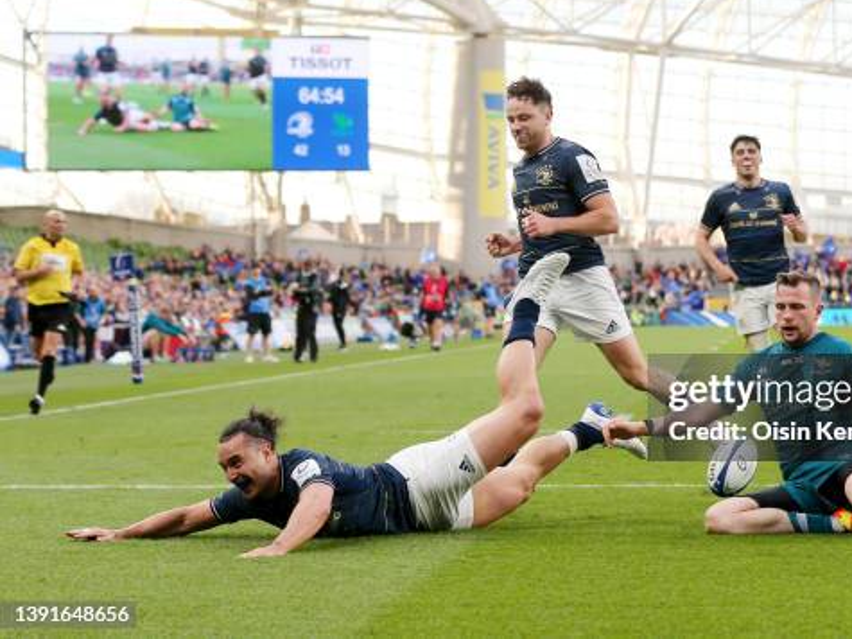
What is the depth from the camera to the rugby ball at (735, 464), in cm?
725.0
